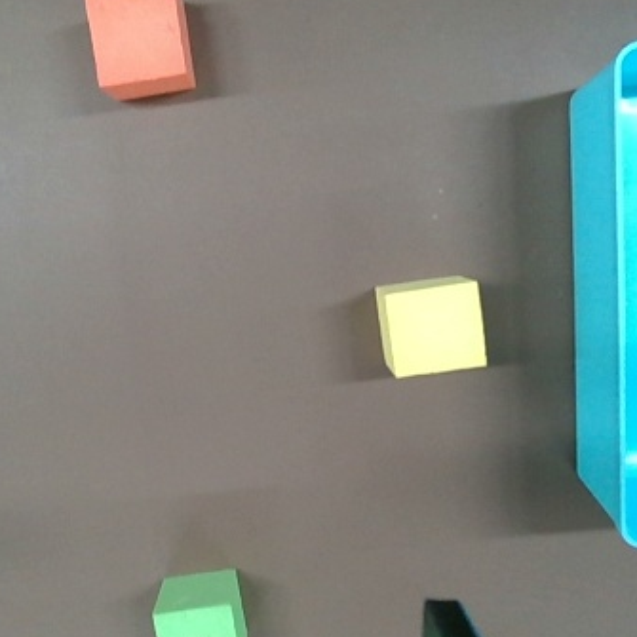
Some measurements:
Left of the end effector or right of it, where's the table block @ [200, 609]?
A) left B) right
A
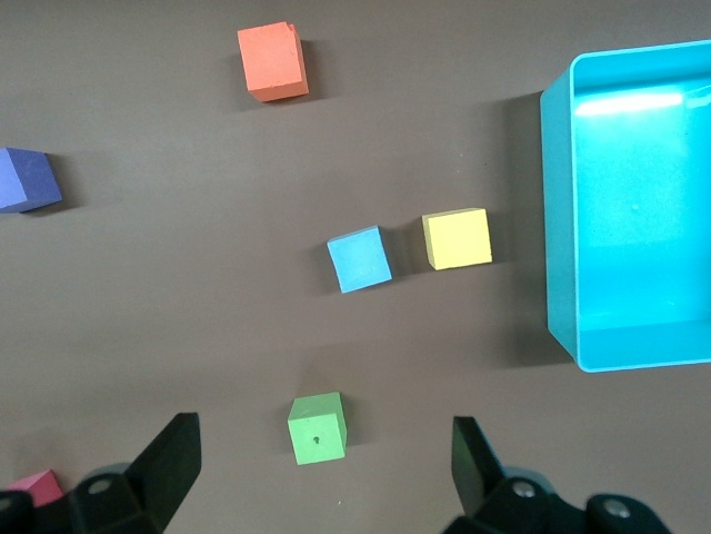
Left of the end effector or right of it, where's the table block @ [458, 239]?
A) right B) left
A
